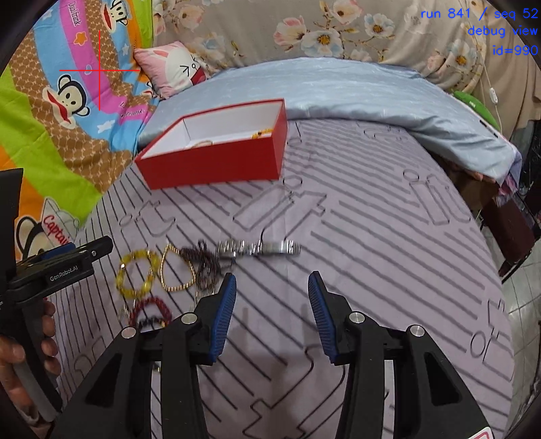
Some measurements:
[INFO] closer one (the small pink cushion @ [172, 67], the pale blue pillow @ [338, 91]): The pale blue pillow
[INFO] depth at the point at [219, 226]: 23.8 centimetres
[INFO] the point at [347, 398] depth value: 4.4 centimetres
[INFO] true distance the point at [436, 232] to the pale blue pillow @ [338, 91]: 46.5 centimetres
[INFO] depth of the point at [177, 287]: 19.2 centimetres
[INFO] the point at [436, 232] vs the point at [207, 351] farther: The point at [436, 232]
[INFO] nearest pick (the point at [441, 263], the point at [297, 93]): The point at [441, 263]
